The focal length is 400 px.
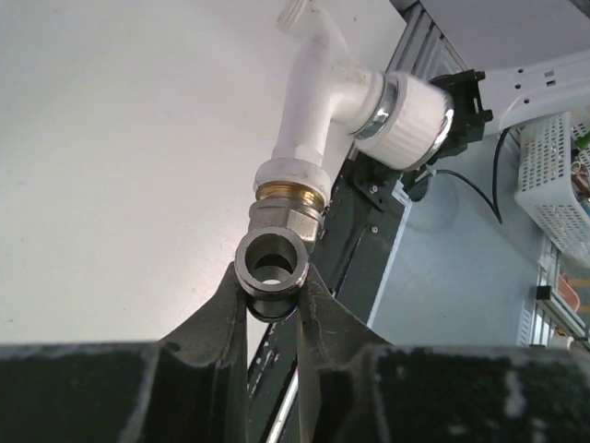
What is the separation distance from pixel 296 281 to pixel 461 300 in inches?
23.06

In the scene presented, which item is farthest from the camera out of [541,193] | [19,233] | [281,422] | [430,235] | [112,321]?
[541,193]

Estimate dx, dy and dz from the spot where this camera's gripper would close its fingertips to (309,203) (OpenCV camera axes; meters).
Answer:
(0.012, -0.024, -0.017)

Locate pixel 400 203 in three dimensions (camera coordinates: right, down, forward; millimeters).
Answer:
(150, -26, 571)

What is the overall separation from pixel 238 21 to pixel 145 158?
211 millimetres

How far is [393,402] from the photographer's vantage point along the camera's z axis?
0.036 m

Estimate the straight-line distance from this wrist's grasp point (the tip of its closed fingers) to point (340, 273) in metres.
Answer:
0.341

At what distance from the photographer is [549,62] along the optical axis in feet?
1.407

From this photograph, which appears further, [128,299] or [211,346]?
[128,299]

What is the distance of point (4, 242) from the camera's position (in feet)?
0.946

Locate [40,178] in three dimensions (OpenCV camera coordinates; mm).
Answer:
(-206, -35, 310)

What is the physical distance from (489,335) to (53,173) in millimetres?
652

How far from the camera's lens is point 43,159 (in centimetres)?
31.4

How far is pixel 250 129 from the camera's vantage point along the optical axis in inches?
17.39

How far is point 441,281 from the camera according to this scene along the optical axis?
600 millimetres

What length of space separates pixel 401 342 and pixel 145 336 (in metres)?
0.331

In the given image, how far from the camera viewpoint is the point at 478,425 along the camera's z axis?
0.100ft

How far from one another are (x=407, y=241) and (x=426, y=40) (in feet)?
1.229

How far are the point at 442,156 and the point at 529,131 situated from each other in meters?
0.490

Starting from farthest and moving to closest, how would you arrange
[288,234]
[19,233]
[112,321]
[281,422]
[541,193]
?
1. [541,193]
2. [281,422]
3. [112,321]
4. [19,233]
5. [288,234]

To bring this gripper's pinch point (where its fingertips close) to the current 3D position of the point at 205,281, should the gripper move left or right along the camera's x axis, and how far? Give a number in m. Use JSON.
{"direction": "left", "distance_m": 0.080}

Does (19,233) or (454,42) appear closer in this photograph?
(19,233)

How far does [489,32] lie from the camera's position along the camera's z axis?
0.700m

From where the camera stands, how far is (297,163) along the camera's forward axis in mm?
133

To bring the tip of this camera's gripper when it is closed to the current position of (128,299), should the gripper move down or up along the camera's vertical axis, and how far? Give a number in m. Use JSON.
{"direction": "down", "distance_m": 0.049}

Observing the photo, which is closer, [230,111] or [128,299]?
[128,299]

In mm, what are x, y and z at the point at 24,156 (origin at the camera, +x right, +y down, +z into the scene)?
(-216, -52, 306)
